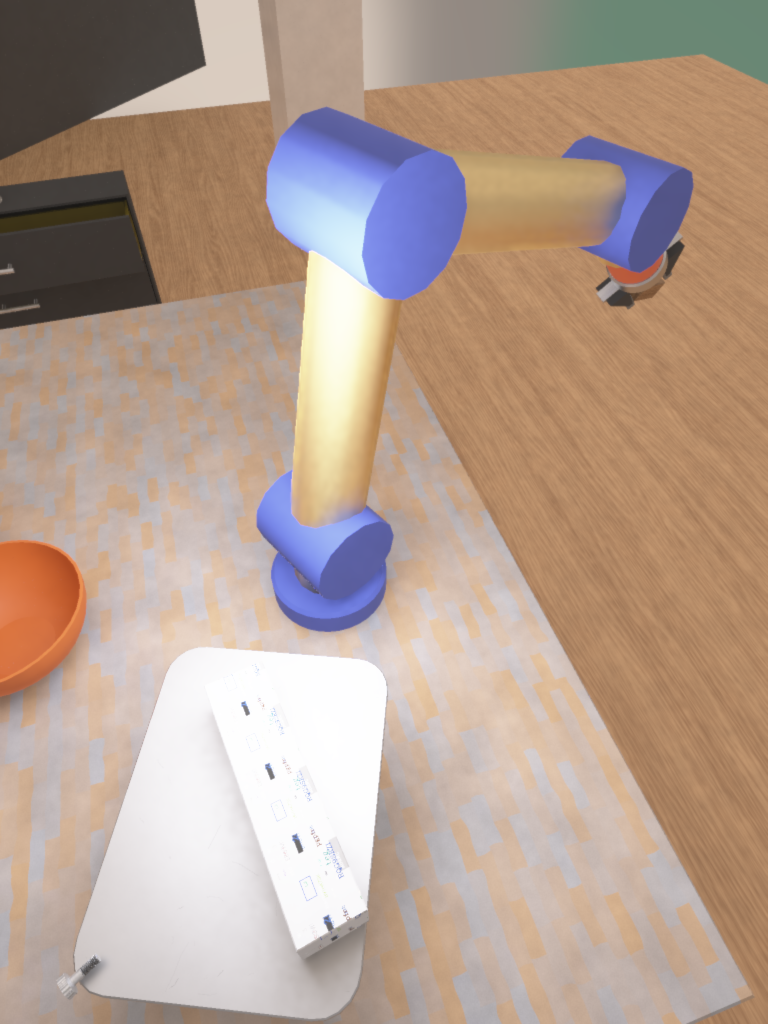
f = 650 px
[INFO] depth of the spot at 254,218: 3.21 meters
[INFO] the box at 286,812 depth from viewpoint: 0.43 meters
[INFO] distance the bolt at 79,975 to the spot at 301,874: 0.15 meters
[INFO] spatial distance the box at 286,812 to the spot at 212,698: 0.10 meters
